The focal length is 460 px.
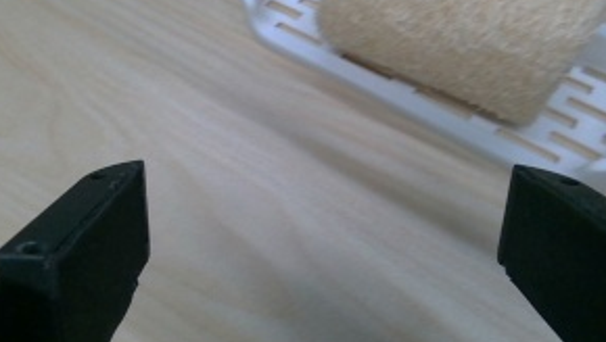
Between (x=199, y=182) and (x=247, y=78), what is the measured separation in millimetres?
48

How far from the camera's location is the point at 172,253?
14.5 cm

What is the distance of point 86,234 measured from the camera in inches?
2.71

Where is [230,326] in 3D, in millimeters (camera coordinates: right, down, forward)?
(-21, 46, 135)

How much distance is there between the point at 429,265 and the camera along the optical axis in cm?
14.3

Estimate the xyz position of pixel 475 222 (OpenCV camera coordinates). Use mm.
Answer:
(55, 16, 150)

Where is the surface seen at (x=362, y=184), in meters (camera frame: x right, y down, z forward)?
(0.020, 0.004, 0.156)

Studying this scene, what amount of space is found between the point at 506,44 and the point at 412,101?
40 millimetres

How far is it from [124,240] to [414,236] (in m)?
0.094

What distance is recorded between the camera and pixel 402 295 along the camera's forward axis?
13.9 centimetres

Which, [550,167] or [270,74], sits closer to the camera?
[550,167]

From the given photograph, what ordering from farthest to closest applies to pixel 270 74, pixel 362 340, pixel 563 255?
pixel 270 74
pixel 362 340
pixel 563 255

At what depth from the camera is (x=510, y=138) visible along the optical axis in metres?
0.161

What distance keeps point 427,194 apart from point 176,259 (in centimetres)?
8.5

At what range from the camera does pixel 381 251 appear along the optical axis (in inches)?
5.72

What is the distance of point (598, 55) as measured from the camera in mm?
171

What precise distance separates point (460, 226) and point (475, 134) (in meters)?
0.034

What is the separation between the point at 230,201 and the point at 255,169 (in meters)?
0.014

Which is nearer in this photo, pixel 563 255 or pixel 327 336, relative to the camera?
pixel 563 255

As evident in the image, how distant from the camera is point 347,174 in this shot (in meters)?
0.157

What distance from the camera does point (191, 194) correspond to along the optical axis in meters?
0.154

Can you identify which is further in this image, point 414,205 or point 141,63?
point 141,63

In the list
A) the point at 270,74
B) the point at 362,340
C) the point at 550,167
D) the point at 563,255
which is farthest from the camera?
the point at 270,74
